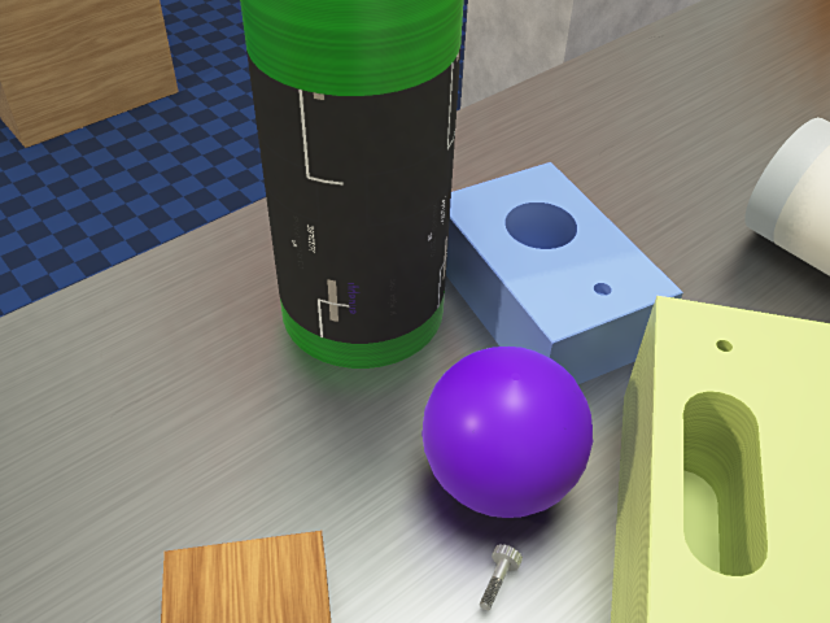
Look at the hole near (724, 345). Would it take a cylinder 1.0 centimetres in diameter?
nope

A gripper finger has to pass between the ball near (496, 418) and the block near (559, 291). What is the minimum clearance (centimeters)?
1.2

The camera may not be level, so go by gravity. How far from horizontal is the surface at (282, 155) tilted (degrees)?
90

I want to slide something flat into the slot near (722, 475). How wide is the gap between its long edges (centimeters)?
2.2

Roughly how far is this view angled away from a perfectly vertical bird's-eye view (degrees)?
44

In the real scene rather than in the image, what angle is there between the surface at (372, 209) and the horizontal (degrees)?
90

